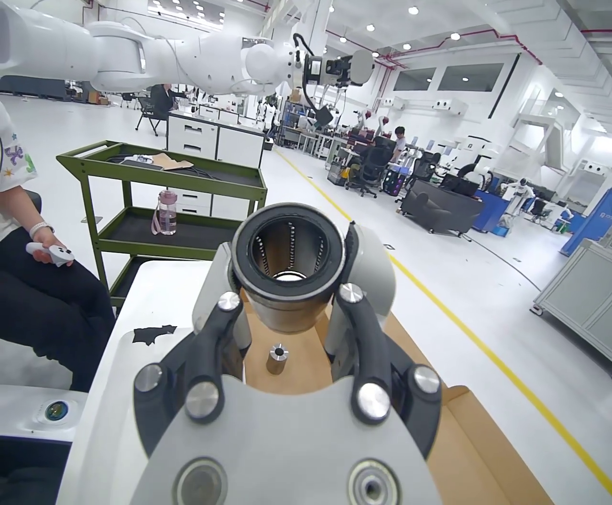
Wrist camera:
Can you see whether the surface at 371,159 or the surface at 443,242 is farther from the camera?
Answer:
The surface at 371,159
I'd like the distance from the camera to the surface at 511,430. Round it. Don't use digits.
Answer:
One hundred one centimetres
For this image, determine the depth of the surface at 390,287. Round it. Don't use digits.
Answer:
Ten centimetres
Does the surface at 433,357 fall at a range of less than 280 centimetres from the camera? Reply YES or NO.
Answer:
YES
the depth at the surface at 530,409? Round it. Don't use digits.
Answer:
One hundred thirteen centimetres
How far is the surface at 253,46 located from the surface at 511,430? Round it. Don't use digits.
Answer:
One hundred eighty-eight centimetres
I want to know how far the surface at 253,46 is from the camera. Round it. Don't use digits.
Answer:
Forty-six centimetres
